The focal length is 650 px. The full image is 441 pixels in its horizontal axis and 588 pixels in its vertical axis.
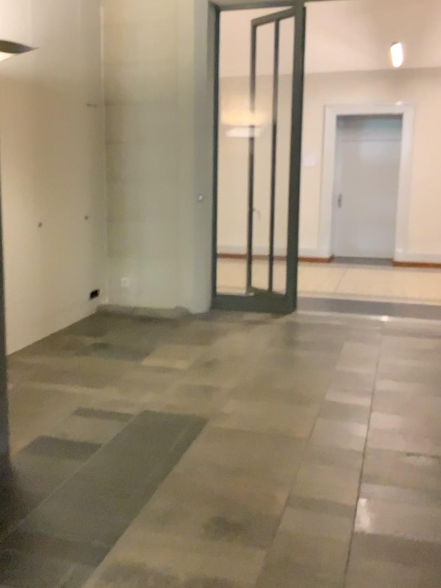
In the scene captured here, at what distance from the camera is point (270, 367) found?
16.4 feet

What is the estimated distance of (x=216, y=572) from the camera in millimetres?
2503

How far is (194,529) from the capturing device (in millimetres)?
2783

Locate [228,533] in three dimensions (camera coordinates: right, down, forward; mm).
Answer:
(30, 994, 2766)

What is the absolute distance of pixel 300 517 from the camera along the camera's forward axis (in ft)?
9.53

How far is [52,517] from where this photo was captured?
2856 millimetres

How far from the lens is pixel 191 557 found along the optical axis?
2594 mm

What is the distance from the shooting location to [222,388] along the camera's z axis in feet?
14.8

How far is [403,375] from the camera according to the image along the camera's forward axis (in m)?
4.84

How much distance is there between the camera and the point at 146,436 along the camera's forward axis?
371cm

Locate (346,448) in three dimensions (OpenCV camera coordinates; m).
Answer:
(0.68, 0.84, 3.61)

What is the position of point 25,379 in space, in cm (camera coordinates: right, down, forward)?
(-137, 60, 457)
